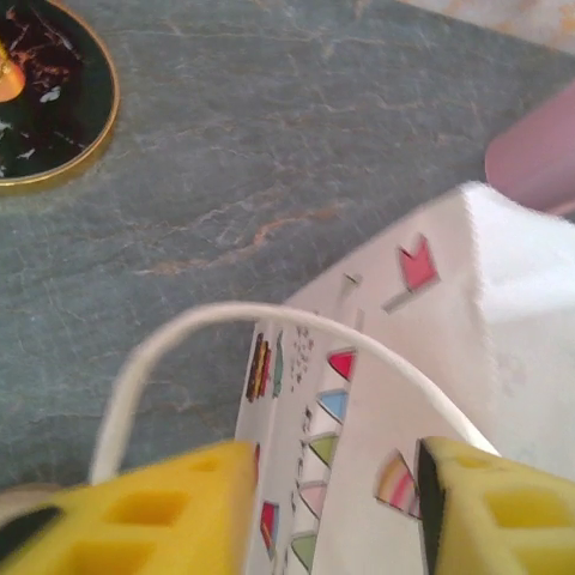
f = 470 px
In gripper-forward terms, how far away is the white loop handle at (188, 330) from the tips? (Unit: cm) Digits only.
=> 22.2
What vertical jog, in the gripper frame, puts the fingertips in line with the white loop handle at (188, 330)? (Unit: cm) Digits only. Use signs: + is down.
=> 10.3
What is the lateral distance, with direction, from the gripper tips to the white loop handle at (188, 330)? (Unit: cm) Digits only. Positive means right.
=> -10.4
